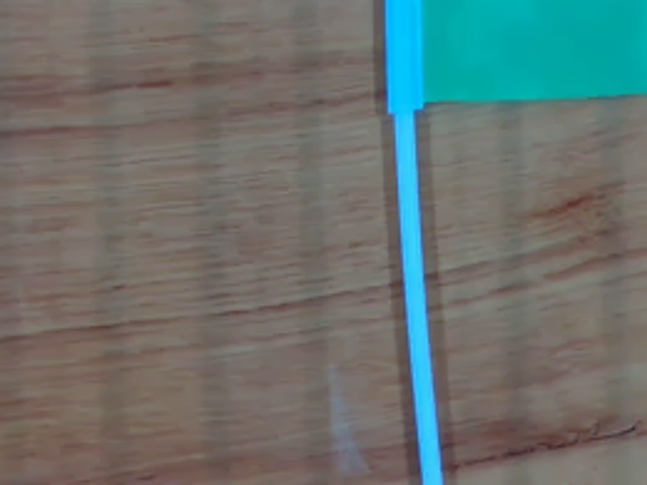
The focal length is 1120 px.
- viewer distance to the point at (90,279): 0.454 m.
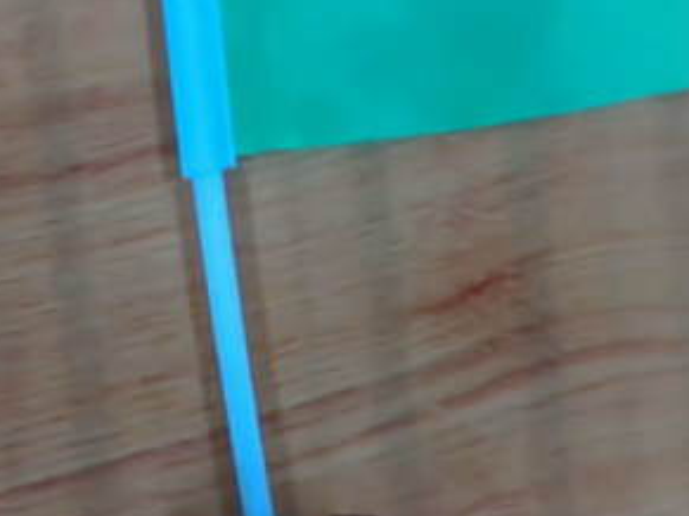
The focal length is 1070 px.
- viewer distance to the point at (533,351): 0.285 m.
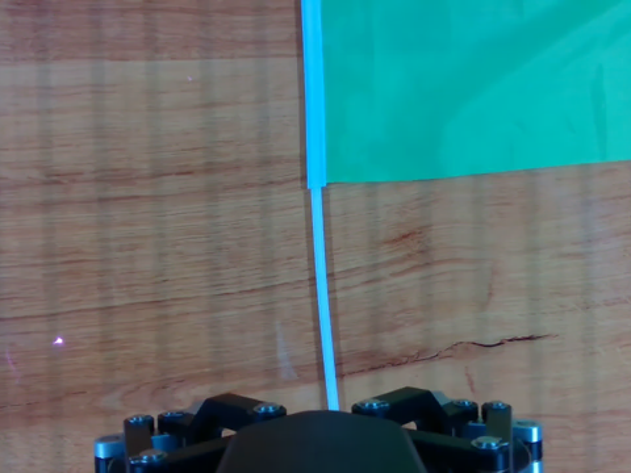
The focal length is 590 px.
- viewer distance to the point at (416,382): 0.447 m.
